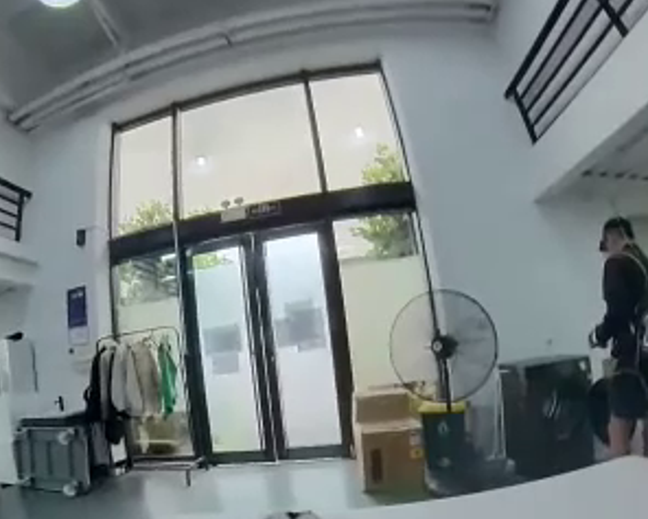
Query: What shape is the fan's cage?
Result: The fan's cage is round.
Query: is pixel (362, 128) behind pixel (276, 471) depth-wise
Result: Yes.
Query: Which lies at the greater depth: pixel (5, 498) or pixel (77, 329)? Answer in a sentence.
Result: Pixel (77, 329) is the more distant one.
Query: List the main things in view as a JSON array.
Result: ["glass doors", "fan", "clothes rack", "clothes", "cardboard boxes", "person", "railings", "ceiling pipes"]
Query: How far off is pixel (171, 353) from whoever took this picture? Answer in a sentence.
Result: That's 3.01 m.
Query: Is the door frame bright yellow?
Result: No, it's black.
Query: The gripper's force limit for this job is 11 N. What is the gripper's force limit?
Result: The gripper's force limit is 11 N.
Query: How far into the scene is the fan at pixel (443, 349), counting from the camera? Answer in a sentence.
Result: It's about 2.28 m away.
